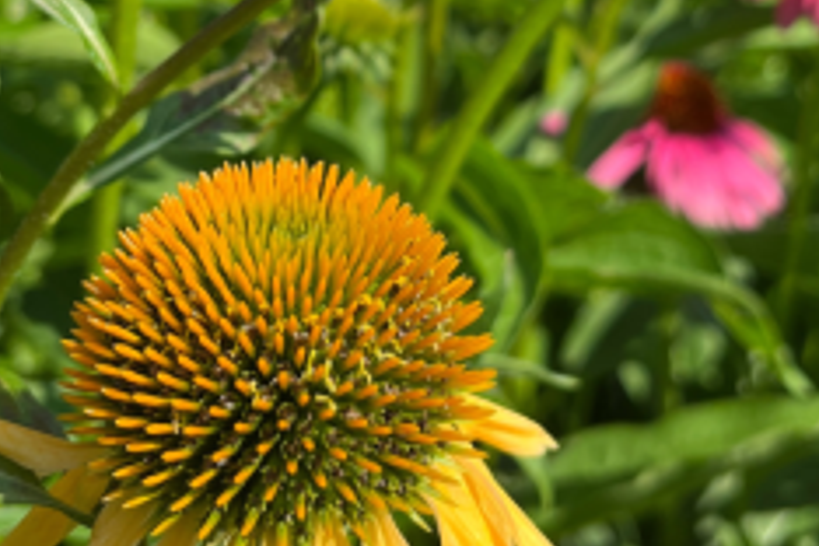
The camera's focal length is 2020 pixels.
[request] What distance separates the surface at (344, 439) from the orange spiky flower center at (274, 355), in cm?
[reply] 1.1 cm.
[request] What distance separates the surface at (670, 253) from the surface at (264, 99)?
[A] 10.7 cm
[B] 20.9 cm
[reply] A
[request] How far does the camera sit from the orange spiky flower center at (274, 355)?
[A] 20.3 cm
[B] 44.2 cm
[C] 30.0 cm
[D] 65.1 cm
[reply] A
[request] The surface at (670, 253) or the surface at (264, 99): which one is nearer the camera?
[A] the surface at (670, 253)
[B] the surface at (264, 99)
[reply] B
[request] What is the distance between the camera and the surface at (218, 295)?
[A] 40.9 cm
[B] 20.6 cm
[reply] B
[request] What's the depth of the surface at (344, 439) in this frame?
[A] 39.4 cm
[B] 20.1 cm
[C] 10.3 cm
[D] 77.0 cm
[reply] B
